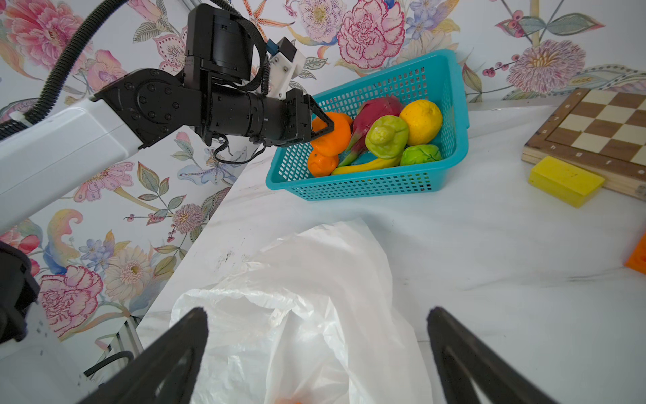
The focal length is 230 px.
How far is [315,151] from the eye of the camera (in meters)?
0.52

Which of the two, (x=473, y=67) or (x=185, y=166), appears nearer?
(x=473, y=67)

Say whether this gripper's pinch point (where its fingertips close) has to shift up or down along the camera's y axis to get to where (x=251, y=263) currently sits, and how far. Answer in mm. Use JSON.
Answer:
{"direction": "down", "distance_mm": 26}

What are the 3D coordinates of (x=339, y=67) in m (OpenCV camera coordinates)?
(0.064, -0.297, 0.575)

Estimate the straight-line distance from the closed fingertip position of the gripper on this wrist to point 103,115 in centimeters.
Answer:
24.2

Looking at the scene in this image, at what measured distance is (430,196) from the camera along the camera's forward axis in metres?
0.39

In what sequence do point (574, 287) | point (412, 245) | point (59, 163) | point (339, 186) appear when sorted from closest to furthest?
point (59, 163)
point (574, 287)
point (412, 245)
point (339, 186)

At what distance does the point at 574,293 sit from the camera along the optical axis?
0.25 meters

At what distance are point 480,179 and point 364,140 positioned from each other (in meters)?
0.21

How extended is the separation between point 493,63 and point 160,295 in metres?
0.91

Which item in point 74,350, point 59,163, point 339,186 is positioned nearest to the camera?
point 59,163

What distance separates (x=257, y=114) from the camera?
0.967 ft

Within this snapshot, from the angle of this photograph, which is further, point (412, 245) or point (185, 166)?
point (185, 166)

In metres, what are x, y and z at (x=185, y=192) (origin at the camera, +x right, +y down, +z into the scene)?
(-0.397, 0.003, 0.694)

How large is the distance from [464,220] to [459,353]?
0.32 meters

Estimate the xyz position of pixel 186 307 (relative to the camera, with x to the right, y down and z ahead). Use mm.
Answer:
(-149, 127, 264)

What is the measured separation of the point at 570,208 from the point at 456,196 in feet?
0.41

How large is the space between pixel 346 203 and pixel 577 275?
323 mm

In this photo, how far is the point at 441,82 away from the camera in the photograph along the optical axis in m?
0.43

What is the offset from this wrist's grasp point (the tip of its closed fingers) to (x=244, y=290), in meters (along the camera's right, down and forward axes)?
(-0.066, 0.038, 0.123)

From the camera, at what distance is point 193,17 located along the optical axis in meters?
0.23

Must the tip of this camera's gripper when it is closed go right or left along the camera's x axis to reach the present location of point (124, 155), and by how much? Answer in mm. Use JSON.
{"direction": "left", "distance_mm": 182}

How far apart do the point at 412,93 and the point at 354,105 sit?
0.419 feet

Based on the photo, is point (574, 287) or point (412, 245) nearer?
point (574, 287)

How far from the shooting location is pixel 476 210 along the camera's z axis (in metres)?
0.34

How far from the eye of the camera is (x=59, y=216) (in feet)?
1.66

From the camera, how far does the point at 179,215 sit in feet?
2.27
